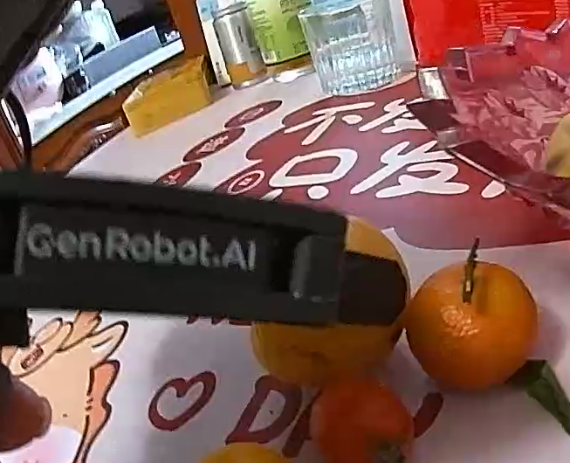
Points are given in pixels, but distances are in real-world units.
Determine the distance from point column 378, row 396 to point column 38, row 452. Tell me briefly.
Roughly 0.166 m.

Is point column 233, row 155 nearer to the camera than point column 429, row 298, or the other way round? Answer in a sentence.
Point column 429, row 298 is closer.

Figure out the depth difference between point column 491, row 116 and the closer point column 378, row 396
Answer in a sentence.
The gap is 0.070 m.

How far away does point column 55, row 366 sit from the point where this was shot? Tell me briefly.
Around 0.266 m.

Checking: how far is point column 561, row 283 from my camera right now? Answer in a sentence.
Its depth is about 0.177 m.

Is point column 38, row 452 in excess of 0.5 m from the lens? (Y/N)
N

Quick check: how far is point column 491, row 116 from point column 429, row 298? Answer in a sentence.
That's roughly 0.097 m.

